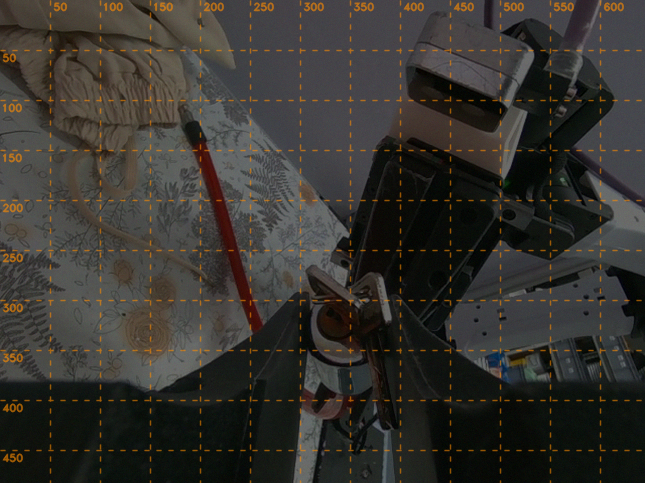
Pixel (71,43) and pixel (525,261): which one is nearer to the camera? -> pixel (71,43)
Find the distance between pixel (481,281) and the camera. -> 87.6cm
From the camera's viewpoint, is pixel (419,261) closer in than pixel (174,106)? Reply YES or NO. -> YES
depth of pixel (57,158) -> 37.3cm
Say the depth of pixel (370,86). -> 64.8cm
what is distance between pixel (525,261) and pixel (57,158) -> 76.8cm
